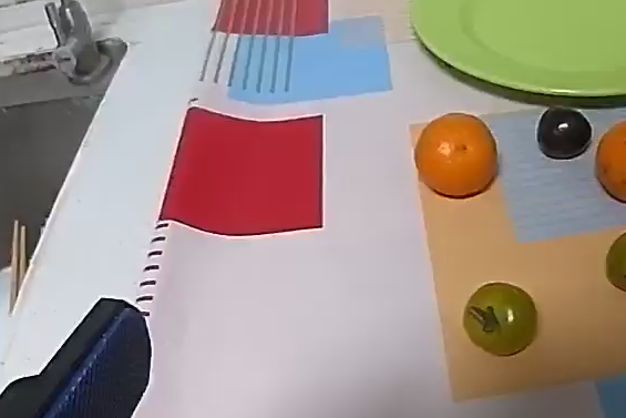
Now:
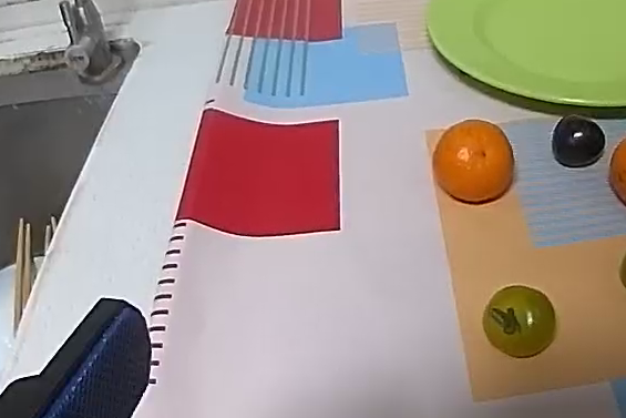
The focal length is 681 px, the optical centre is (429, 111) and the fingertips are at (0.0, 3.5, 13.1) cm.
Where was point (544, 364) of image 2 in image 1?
[525, 362]
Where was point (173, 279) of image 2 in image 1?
[155, 281]
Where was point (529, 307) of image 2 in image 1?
[509, 305]
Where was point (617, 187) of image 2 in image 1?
[603, 179]
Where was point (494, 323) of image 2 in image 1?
[474, 321]
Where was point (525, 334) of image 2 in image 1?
[505, 332]
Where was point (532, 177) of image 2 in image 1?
[516, 171]
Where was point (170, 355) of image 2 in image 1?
[156, 356]
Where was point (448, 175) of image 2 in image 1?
[430, 170]
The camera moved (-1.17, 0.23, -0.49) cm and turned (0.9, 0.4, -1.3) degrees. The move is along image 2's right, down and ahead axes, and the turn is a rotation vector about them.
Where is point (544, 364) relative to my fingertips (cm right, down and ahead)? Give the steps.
Match in image 1: (525, 362)
Lens distortion: significant, but it mostly cancels in the depth
With the camera's turn undone = (525, 362) rotated by (-0.9, -0.4, 1.3) degrees = (515, 376)
Disparity in x = 515 − 544 = -29 px
Pixels from centre = 515 − 429 = 86 px
Depth = (focal length × move right − pixels from centre × move ahead) ÷ disparity = (681 × (-1.17) − 86 × (-0.49)) ÷ (-29) = (-796.77 − (-42.14)) ÷ (-29) = -754.63 ÷ (-29) = 26.0 cm
Right of the camera ≈ 4.7 cm
Down from the camera ≈ 10.2 cm
From the fingertips = (right, down, depth) − fingertips = (4.7, 10.2, 26.0) − (0.0, 3.5, 13.1) = (4.7, 6.7, 12.9) cm
Would closing now pinch that exact spot? no
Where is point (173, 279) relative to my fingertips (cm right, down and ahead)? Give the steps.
Match in image 1: (155, 281)
Lens distortion: too large to triangulate
Depth ≈ 28.4 cm
Right of the camera ≈ -11.5 cm
Down from the camera ≈ 7.5 cm
From the fingertips = (right, down, depth) − fingertips = (-11.5, 7.5, 28.4) − (0.0, 3.5, 13.1) = (-11.5, 4.0, 15.3) cm
Would closing now pinch that exact spot? no
